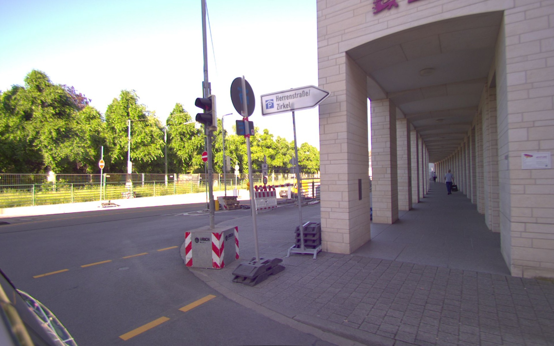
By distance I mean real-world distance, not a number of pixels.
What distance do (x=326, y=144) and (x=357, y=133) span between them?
0.72 metres

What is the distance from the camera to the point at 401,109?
34.4 feet

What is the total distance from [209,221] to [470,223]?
29.3 ft

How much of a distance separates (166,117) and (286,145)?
2900cm

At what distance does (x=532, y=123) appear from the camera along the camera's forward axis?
12.5 feet

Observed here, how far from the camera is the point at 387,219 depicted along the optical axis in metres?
8.44

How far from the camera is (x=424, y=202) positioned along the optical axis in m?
15.3

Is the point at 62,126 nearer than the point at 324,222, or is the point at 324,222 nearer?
the point at 324,222

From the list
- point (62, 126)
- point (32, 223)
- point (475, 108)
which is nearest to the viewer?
point (475, 108)

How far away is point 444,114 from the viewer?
11.3m

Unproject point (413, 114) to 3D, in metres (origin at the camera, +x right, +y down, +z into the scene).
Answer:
(5.56, -2.20, 11.36)

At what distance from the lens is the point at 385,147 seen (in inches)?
334

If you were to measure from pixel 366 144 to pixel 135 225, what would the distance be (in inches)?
361

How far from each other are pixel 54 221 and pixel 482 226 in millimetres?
16970

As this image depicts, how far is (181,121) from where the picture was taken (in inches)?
1362

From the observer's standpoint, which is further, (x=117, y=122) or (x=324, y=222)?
(x=117, y=122)

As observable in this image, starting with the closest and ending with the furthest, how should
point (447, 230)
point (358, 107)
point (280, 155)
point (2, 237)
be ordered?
point (358, 107), point (447, 230), point (2, 237), point (280, 155)

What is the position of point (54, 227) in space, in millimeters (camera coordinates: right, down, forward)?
(-8477, 2090, 11214)

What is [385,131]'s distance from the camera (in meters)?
8.53

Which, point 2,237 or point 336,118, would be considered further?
point 2,237

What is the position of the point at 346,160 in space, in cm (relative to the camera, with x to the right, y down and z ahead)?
(134, -20, 521)

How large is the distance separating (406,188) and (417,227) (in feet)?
12.3

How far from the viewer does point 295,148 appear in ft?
215
